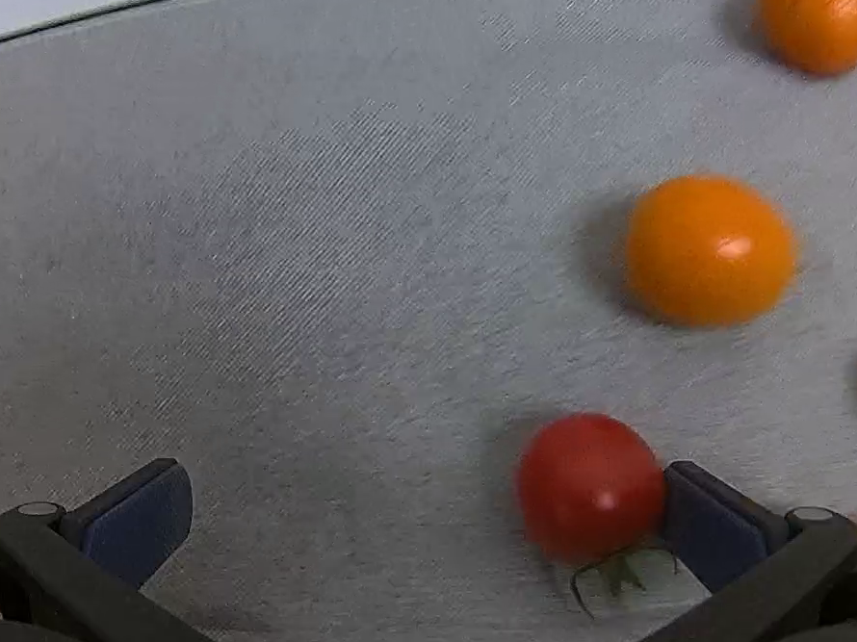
If a gradient fades the image to black at its bottom edge, which of the red tomato at [589, 482] or the orange fruit at [707, 247] would be dimmed more?
Answer:
The red tomato.
In a y-up frame laid over the photo, is the y component of the offset vector from the red tomato at [589, 482] toward the orange fruit at [707, 247] negative or positive?
Answer:
Positive.
